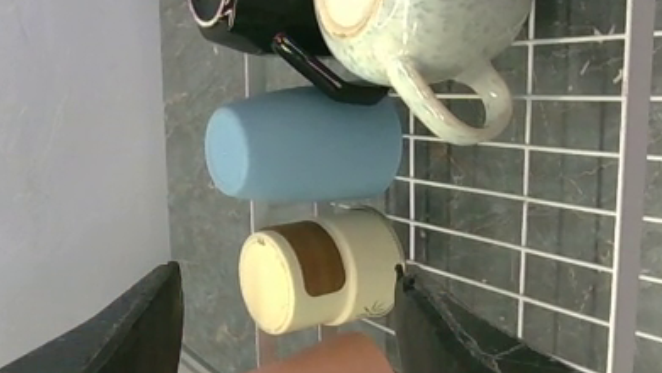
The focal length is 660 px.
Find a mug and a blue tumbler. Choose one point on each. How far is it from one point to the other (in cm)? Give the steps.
Mug: pixel (315, 272), depth ≈ 39.0 cm
Blue tumbler: pixel (297, 144), depth ≈ 37.5 cm
Offset in the image plane ≈ 7.4 cm
Depth offset = 39.0 − 37.5 = 1.5 cm
Total distance = √(offset in the image plane² + depth offset²) = √(7.4² + 1.5²) = 7.6 cm
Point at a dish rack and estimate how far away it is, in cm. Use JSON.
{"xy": [559, 224], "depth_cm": 37.7}
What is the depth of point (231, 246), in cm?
72.3
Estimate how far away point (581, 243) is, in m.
0.367
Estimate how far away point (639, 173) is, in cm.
23.2
